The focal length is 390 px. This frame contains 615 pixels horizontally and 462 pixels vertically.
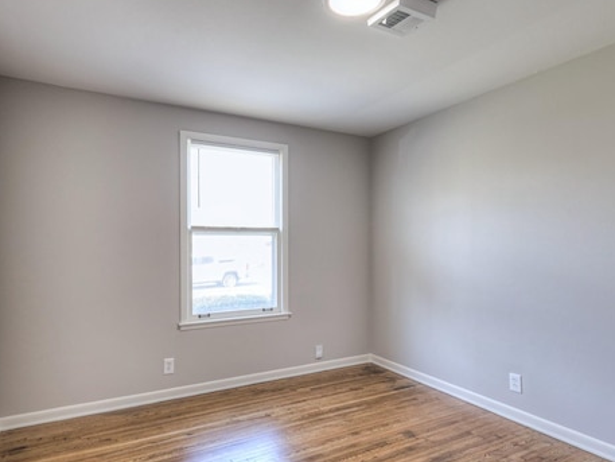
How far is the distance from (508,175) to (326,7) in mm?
1874

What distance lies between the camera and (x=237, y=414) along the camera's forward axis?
9.42ft

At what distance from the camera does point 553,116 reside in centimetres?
278

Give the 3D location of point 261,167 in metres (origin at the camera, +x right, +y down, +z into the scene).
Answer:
(-0.46, -0.61, 3.78)

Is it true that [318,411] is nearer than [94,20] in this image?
No

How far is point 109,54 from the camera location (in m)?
2.38

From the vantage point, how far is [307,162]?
13.0ft

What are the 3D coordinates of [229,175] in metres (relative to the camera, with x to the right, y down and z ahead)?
(-0.74, -0.51, 3.59)

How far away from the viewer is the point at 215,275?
3445mm

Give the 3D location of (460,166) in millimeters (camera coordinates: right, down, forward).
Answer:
(1277, -536, 3396)

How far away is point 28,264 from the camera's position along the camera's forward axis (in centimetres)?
264

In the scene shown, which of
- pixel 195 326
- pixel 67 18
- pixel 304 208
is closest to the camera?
pixel 67 18

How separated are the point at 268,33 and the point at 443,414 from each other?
293cm

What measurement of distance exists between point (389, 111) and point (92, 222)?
2.69m

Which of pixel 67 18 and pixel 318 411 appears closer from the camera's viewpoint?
pixel 67 18

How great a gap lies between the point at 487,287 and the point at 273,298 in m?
1.87

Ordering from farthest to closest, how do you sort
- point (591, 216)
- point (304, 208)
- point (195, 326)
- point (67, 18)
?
point (304, 208) → point (195, 326) → point (591, 216) → point (67, 18)

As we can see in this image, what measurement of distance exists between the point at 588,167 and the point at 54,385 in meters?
3.96

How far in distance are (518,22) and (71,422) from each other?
385 cm

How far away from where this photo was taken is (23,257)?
2.62 m

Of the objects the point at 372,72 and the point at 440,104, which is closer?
the point at 372,72

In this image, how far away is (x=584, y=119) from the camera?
8.62 ft

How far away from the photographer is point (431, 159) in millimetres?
3665
